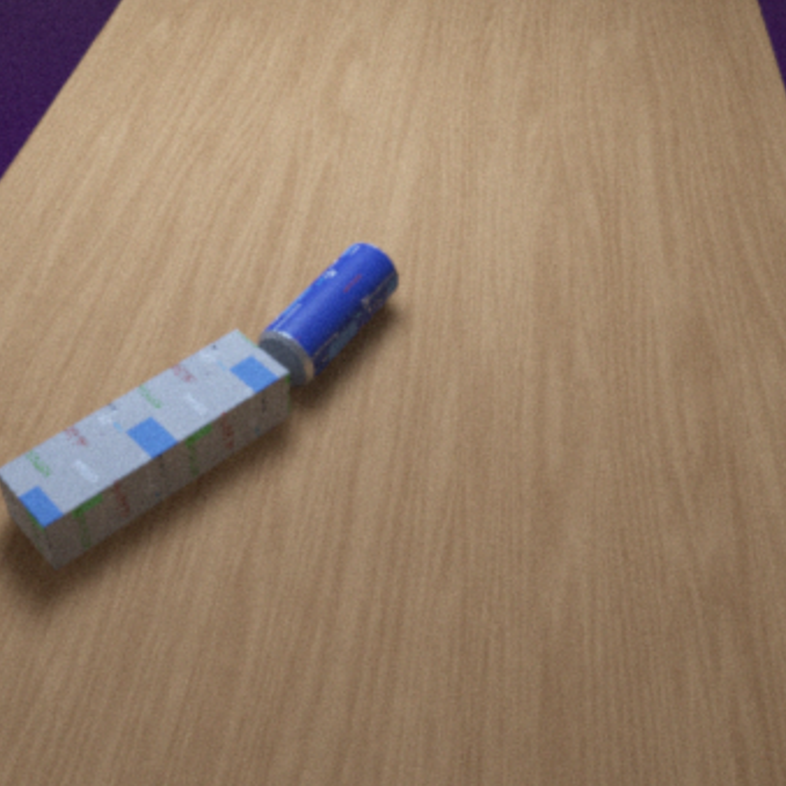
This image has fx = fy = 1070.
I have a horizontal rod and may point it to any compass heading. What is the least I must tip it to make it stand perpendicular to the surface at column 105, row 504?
1 deg
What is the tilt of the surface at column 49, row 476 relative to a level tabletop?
0 deg
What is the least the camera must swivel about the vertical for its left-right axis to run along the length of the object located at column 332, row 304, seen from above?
59 deg
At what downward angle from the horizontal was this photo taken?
47 deg
